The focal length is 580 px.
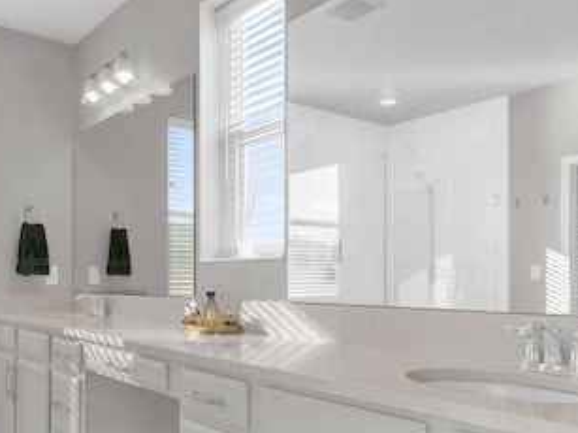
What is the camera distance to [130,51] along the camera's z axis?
3.29 m

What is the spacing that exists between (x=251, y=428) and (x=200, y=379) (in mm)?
247

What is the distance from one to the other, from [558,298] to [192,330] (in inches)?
54.3

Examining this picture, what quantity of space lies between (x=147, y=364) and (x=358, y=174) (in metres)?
0.95

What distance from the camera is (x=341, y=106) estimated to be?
209cm

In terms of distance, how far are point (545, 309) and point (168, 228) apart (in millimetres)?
1841

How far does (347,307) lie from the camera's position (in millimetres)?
1998

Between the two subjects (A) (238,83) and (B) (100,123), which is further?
(B) (100,123)

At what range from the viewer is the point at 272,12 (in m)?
2.53

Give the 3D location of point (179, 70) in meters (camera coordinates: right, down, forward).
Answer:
(-0.54, -0.70, 2.90)

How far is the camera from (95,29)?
367 cm

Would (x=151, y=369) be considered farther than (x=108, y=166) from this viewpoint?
No

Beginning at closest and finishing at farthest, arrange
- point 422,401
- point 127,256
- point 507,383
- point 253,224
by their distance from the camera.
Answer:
point 422,401 → point 507,383 → point 253,224 → point 127,256

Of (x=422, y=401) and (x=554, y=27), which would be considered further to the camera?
(x=554, y=27)

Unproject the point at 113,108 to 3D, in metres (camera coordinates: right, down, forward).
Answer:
(-1.03, -0.63, 3.43)

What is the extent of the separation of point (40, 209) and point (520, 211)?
2983 mm

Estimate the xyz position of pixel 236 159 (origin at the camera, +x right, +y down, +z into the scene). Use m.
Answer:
(-0.24, -0.25, 2.65)

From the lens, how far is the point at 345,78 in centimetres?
208

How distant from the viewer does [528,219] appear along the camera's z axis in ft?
5.16

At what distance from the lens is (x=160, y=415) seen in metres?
2.44

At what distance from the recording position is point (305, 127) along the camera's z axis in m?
2.20

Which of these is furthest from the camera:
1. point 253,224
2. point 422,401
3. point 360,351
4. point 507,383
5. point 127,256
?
point 127,256

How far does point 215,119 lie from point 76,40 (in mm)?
1657
